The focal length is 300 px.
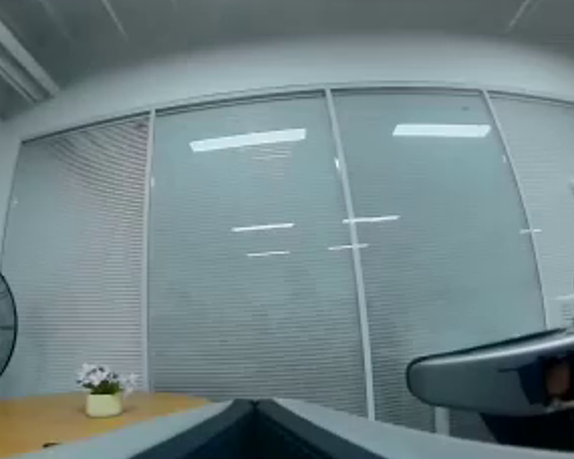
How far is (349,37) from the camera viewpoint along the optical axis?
2.030 meters

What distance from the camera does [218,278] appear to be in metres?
1.510

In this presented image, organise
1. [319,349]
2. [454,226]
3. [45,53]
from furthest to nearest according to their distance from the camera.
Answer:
[45,53] > [454,226] > [319,349]

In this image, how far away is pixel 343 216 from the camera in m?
1.625

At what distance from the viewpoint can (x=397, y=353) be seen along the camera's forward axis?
1.425 m

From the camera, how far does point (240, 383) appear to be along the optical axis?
1358mm

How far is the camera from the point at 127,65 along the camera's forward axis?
193.6 centimetres

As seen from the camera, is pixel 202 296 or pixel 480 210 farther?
pixel 480 210

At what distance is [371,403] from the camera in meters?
1.343

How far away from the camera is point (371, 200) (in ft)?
5.441

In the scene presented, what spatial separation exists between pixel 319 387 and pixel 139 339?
950 millimetres

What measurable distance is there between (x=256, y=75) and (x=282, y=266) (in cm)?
127.4

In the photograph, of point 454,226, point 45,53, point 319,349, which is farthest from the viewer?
point 45,53

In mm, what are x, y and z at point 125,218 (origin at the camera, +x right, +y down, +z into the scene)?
(-922, -74, 1598)

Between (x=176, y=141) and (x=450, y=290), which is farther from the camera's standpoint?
(x=176, y=141)

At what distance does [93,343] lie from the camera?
1.381 meters

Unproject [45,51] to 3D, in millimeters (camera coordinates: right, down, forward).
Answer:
(-2065, -1631, 1993)

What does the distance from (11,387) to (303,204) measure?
2.094m

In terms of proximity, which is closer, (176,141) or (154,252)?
(154,252)

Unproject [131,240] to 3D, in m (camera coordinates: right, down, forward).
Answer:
(-0.864, 0.054, 1.560)

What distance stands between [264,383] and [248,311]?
0.369m

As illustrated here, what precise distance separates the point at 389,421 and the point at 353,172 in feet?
4.376

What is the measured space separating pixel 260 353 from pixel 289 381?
19.6 cm
